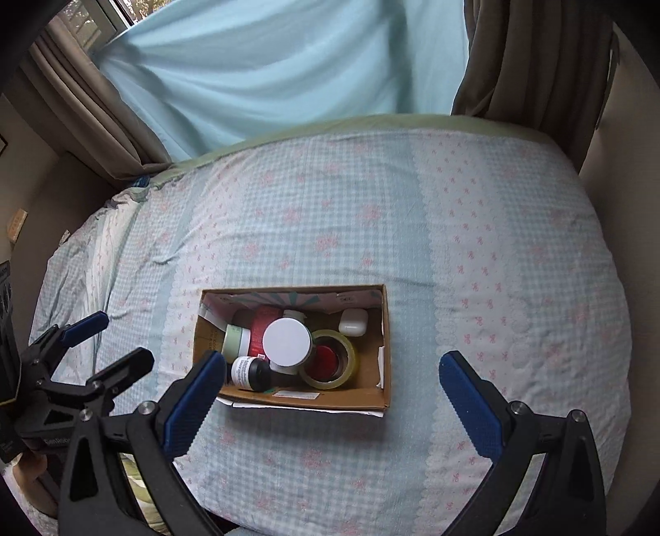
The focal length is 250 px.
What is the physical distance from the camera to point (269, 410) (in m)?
0.403

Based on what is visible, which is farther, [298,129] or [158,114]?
[158,114]

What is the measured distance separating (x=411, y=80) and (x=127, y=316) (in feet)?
3.954

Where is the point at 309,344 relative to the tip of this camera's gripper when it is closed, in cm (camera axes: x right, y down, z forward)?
(-3.0, 5.0, 21.2)

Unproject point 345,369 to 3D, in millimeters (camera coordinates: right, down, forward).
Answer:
(23, 133, 371)

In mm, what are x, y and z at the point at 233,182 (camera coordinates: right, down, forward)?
(-274, -281, 638)

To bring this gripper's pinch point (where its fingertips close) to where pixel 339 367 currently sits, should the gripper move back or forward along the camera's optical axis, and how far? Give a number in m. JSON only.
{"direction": "forward", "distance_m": 0.248}

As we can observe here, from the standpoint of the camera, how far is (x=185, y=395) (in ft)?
0.254

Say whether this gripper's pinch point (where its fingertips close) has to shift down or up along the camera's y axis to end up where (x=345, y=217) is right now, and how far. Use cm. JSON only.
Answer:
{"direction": "up", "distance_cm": 16.9}

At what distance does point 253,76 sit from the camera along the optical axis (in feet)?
2.113

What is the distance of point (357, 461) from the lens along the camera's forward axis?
13.35 inches

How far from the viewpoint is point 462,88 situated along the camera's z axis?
499 mm

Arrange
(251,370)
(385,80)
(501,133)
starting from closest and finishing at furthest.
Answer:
(251,370) → (501,133) → (385,80)

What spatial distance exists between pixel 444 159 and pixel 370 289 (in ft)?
1.280

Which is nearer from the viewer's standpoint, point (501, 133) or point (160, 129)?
point (501, 133)

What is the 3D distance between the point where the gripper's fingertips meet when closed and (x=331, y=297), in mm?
244

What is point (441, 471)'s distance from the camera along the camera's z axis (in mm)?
297

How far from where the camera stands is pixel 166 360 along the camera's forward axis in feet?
1.613

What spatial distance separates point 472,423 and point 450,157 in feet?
1.928

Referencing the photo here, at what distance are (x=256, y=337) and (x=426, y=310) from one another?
11.65 inches

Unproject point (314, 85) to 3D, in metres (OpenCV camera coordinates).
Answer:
(-0.057, -0.691, 0.693)

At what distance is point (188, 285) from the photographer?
55.0cm

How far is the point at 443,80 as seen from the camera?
0.598 metres

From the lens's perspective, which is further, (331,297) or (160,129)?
(160,129)

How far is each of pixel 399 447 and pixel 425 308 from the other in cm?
24.1

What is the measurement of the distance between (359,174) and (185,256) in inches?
19.11

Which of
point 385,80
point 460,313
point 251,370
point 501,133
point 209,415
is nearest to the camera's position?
point 251,370
